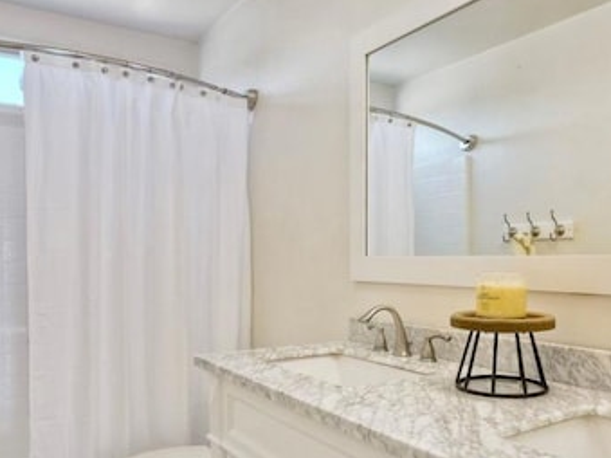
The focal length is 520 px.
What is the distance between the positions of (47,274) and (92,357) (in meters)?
0.37

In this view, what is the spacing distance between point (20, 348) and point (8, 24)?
5.32 feet

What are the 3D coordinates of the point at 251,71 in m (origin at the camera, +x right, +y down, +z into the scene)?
(-0.25, -0.74, 2.62)

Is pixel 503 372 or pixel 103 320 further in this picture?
pixel 103 320

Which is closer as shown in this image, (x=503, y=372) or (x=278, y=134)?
(x=503, y=372)

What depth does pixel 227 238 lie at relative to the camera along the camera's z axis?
2.44 m

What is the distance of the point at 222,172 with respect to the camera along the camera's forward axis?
249 centimetres

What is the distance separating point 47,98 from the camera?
7.19 ft

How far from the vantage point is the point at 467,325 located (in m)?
1.07

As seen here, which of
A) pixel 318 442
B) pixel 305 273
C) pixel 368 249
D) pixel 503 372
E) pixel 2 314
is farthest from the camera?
pixel 2 314

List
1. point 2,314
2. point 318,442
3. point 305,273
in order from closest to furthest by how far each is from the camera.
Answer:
1. point 318,442
2. point 305,273
3. point 2,314

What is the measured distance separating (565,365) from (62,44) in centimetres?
290

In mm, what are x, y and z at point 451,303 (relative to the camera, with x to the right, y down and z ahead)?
(418, 216, 1442)

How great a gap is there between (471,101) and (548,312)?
63 centimetres

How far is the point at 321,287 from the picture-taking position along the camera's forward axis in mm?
2001

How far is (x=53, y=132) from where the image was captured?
2.17 metres

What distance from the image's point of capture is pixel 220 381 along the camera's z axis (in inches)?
56.3

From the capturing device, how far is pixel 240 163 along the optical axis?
98.9 inches

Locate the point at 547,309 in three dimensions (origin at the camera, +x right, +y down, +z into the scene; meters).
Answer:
(0.58, 0.19, 1.19)

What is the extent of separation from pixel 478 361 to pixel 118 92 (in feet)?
6.04

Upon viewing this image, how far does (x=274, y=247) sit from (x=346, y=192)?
22.6 inches

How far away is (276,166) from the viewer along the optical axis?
2.37m

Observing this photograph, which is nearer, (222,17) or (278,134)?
(278,134)
